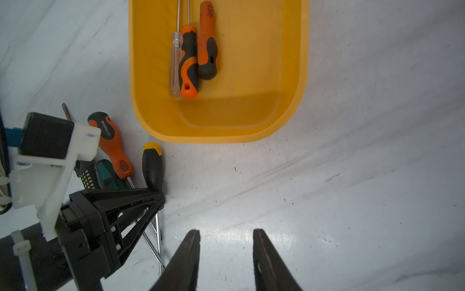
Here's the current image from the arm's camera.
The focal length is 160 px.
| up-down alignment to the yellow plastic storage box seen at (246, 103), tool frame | up 43mm |
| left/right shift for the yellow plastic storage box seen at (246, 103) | right 21mm |
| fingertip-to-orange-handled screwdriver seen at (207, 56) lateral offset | left 23mm |
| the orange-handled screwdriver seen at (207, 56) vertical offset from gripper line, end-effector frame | up 90mm |
